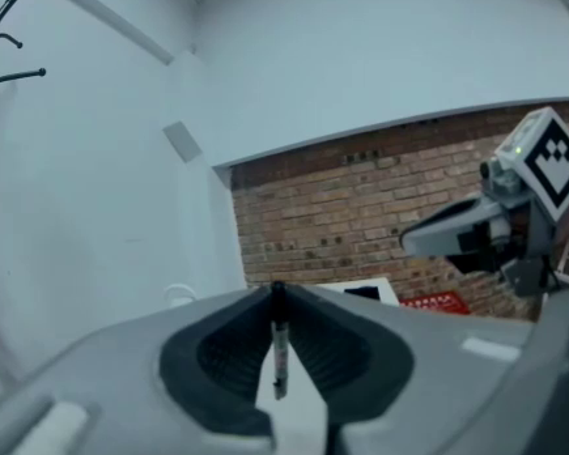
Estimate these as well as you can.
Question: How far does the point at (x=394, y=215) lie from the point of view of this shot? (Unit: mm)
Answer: 921 millimeters

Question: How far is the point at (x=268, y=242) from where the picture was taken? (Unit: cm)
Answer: 110.9 centimeters

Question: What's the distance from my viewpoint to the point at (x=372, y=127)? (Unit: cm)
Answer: 78.8 centimeters

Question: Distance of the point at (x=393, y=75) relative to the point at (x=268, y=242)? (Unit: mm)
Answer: 1067 millimeters

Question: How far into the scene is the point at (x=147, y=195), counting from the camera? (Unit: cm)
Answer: 72.6 centimeters

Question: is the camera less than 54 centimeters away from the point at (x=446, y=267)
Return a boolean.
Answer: false

